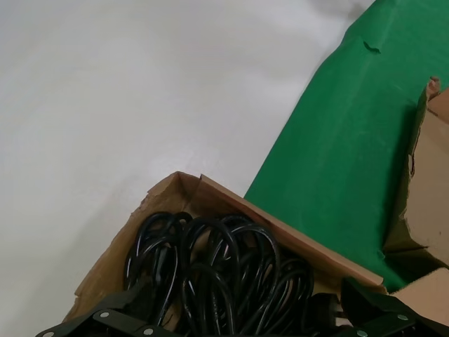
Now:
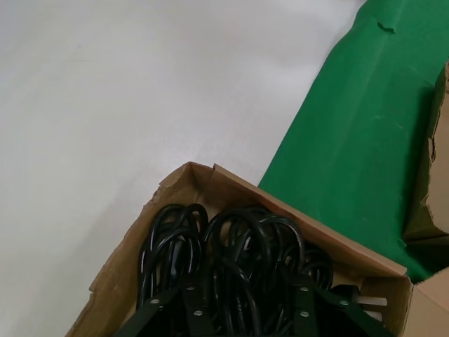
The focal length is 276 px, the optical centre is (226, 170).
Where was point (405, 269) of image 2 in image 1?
[381, 279]
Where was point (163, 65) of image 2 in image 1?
[157, 76]
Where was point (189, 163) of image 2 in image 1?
[177, 172]
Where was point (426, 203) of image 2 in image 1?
[404, 217]
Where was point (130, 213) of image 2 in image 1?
[118, 219]
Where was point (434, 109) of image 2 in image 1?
[415, 127]
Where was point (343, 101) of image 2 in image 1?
[329, 116]
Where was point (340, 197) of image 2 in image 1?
[324, 209]
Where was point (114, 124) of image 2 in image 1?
[106, 132]
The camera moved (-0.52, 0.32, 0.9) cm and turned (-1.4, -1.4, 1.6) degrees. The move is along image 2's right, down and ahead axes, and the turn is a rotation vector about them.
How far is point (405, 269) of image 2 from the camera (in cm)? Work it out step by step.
Same point in image 1: (381, 279)
Lens distortion: small
Corrected for the turn = (381, 279) rotated by (1.4, 1.4, -1.6) degrees = (391, 268)
Parallax in x = 391 - 405 = -14 px
Pixels from centre = 391 - 226 = 165 px
Depth = (focal length * move right - pixels from centre * move ahead) / parallax = (276 * (-0.52) - 165 * 0.9) / (-14) = (-143.52 - 148.5) / (-14) = -292.02 / (-14) = 20.9 cm
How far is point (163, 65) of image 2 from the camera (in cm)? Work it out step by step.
Same point in image 1: (157, 76)
Lens distortion: small
Corrected for the turn = (157, 76) rotated by (1.4, 1.4, -1.6) degrees = (161, 71)
Parallax in y = 71 - 65 = 6 px, too small to triangulate
Estimated depth ~ 31.6 cm
